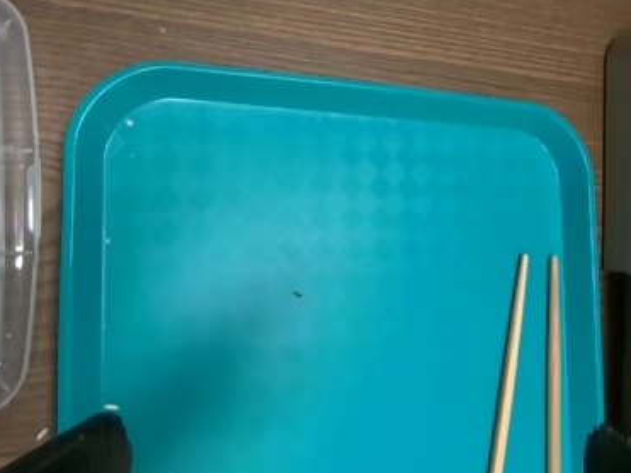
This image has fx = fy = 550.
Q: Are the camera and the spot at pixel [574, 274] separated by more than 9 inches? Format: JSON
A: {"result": true}
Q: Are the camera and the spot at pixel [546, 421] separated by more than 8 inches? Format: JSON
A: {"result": true}
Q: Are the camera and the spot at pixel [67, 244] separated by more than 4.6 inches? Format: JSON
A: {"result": true}
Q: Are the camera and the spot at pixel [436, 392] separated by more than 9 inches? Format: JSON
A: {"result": true}
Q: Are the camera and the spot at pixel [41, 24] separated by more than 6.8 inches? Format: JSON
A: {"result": true}
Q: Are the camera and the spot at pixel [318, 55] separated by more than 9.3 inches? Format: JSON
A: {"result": true}
